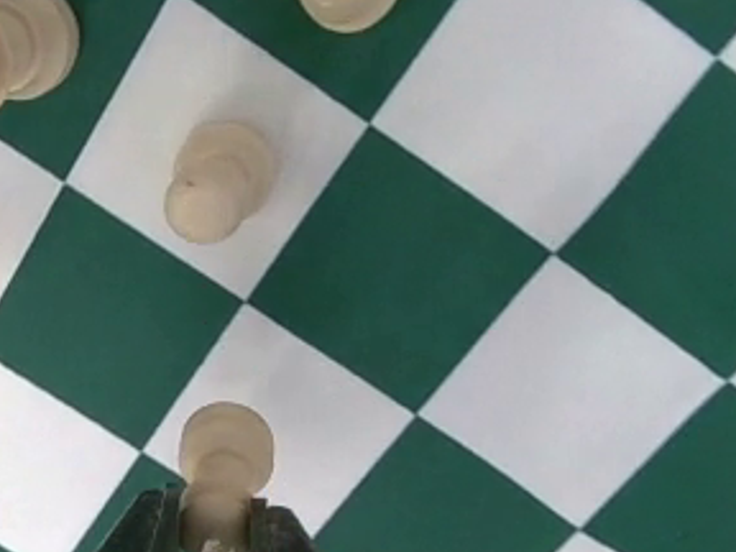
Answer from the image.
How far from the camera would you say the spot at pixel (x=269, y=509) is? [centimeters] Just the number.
13.5

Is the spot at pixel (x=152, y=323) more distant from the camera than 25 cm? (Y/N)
N

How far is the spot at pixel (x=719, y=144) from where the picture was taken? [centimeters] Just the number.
16.5

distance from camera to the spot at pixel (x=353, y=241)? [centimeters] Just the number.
17.1

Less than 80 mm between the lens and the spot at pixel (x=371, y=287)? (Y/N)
N

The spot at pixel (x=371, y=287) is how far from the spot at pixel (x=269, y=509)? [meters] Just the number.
0.051

